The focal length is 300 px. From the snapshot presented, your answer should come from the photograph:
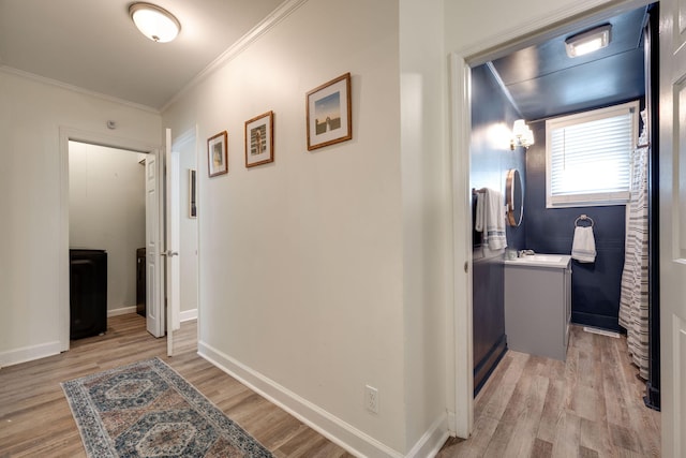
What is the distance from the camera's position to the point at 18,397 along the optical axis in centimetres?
208

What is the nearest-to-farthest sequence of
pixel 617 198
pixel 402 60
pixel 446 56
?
pixel 402 60, pixel 446 56, pixel 617 198

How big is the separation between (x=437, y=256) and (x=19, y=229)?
357cm

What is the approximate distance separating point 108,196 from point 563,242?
596cm

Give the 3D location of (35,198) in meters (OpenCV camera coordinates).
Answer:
(-2.82, -0.28, 2.76)

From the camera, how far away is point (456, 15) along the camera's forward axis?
1.61 metres

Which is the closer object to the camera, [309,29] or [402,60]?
[402,60]

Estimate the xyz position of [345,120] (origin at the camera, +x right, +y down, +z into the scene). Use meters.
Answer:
(0.01, -0.55, 1.53)

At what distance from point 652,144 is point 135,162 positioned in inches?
223

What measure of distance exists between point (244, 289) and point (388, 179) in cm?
147

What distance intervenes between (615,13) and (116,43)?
9.95ft

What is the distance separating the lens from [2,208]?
102 inches

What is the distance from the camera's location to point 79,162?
3.97 metres

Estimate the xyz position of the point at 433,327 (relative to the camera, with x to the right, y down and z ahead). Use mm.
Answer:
(480, 522, 1589)

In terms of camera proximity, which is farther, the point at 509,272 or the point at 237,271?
the point at 509,272

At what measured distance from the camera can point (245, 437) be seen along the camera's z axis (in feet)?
5.42

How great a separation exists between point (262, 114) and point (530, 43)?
1.59m

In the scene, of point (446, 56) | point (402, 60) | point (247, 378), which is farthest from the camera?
point (247, 378)

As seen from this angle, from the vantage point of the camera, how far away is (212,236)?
2611 mm

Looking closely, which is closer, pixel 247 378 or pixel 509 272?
pixel 247 378

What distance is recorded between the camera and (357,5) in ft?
4.91

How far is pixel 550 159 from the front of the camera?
142 inches

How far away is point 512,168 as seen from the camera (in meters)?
3.23
